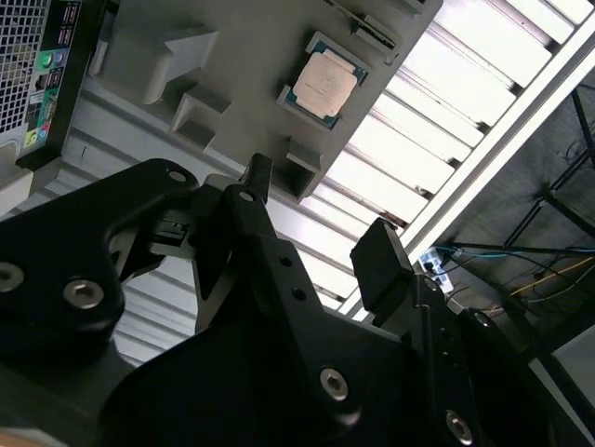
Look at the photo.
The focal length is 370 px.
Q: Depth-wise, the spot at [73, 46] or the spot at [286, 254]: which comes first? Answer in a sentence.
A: Comparing the spot at [73, 46] and the spot at [286, 254], the smaller distance from the camera belongs to the spot at [286, 254].
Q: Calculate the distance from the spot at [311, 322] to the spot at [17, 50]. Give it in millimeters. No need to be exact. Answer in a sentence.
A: The distance of the spot at [311, 322] from the spot at [17, 50] is about 282 mm.
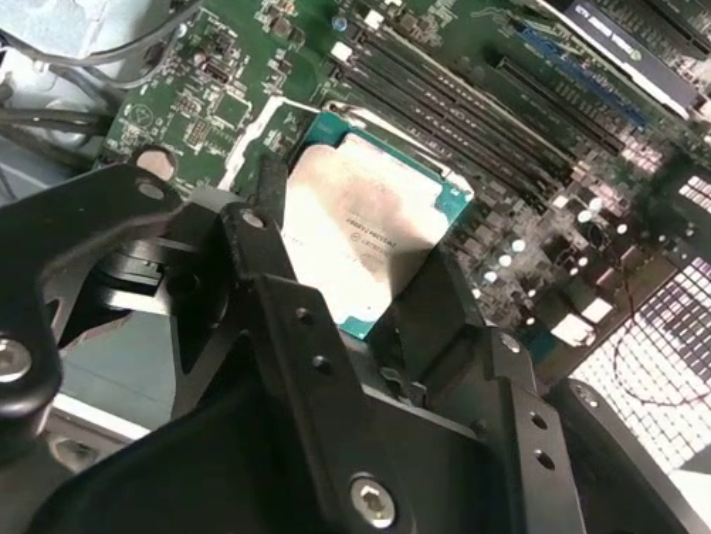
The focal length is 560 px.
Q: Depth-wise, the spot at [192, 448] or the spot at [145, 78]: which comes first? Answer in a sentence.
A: Comparing the spot at [192, 448] and the spot at [145, 78], the smaller distance from the camera belongs to the spot at [192, 448].
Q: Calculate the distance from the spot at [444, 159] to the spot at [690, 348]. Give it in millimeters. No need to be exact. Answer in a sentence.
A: The distance of the spot at [444, 159] from the spot at [690, 348] is about 162 mm.
